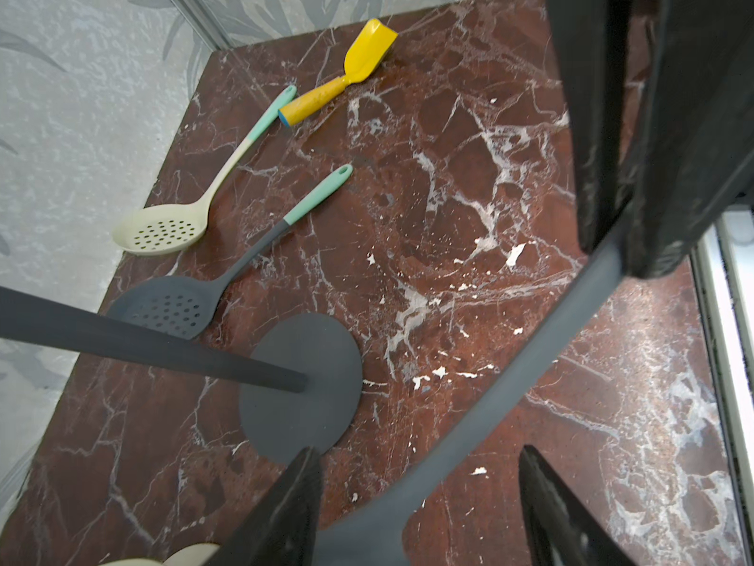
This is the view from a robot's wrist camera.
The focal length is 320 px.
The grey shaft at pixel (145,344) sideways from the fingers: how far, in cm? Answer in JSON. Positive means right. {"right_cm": -16.0}
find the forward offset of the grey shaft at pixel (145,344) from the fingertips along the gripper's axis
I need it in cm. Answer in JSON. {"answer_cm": 8.7}
